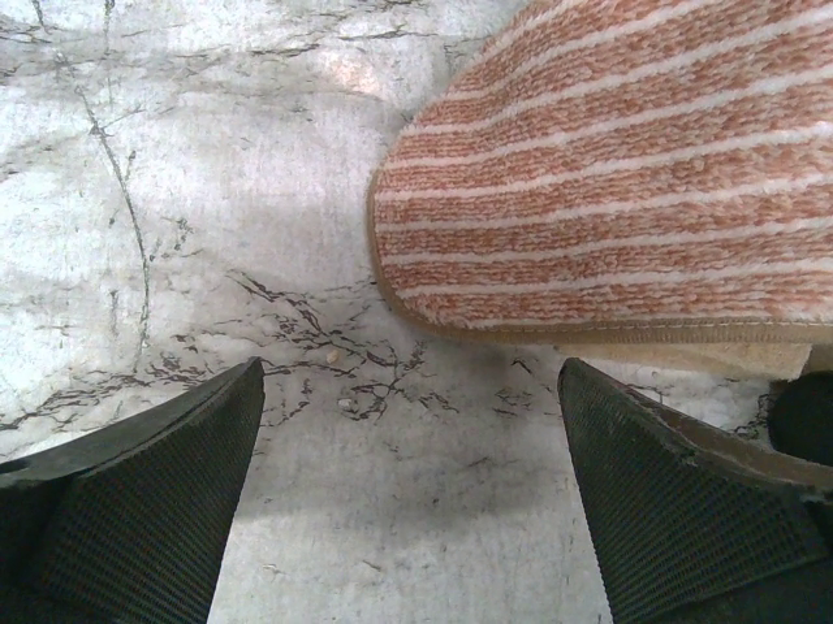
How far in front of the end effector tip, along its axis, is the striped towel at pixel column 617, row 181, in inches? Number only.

1.9

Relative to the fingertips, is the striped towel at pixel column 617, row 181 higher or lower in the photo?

Higher

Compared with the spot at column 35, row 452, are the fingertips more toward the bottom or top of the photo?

Top

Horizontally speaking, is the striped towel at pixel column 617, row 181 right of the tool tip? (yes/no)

Yes

